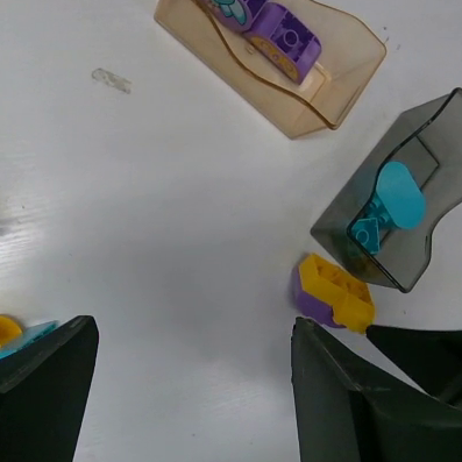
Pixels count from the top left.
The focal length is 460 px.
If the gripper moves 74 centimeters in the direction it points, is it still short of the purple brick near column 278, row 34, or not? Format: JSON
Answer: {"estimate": false}
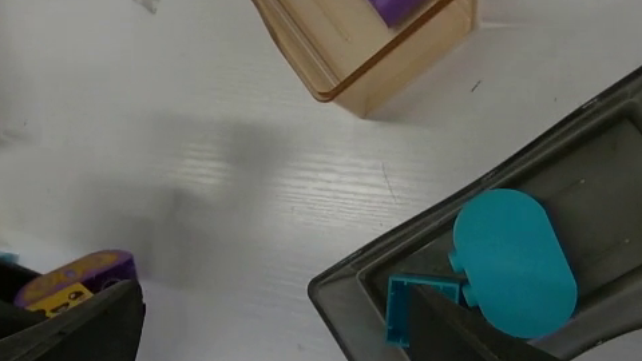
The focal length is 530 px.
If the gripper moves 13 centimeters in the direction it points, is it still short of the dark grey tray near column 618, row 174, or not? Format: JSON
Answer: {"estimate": false}
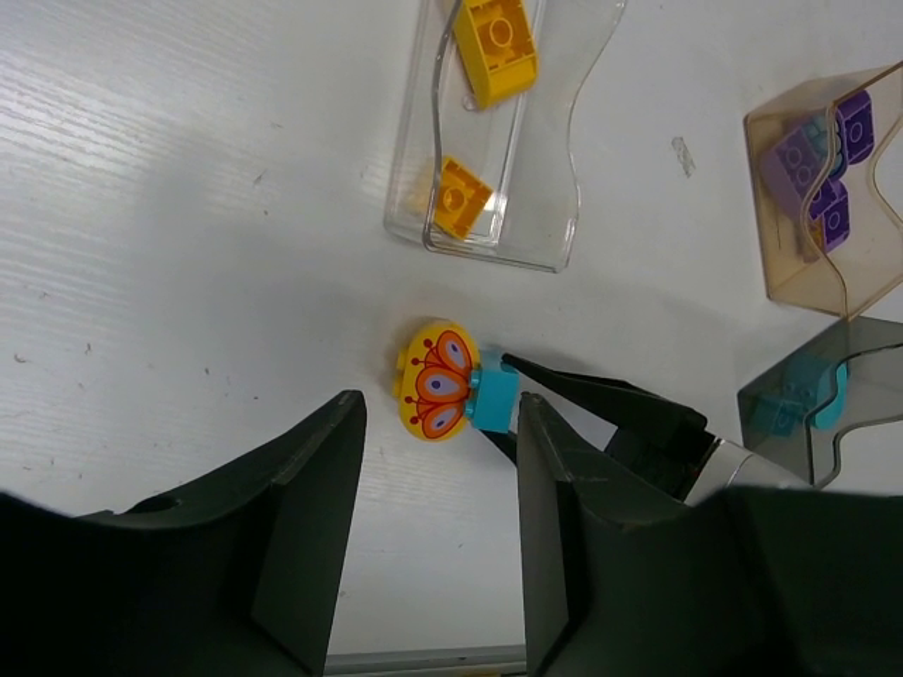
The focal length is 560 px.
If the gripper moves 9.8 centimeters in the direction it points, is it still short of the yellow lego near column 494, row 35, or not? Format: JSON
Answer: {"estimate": true}
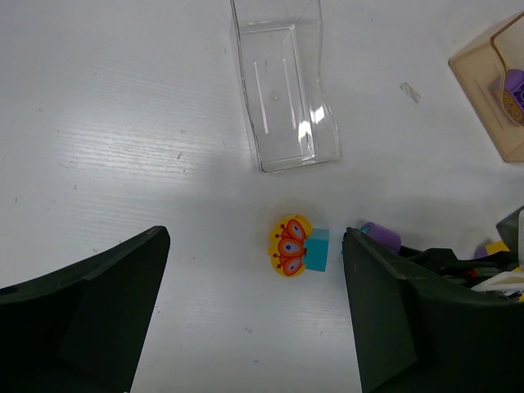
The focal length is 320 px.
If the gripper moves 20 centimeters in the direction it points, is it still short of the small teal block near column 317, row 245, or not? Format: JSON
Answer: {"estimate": false}
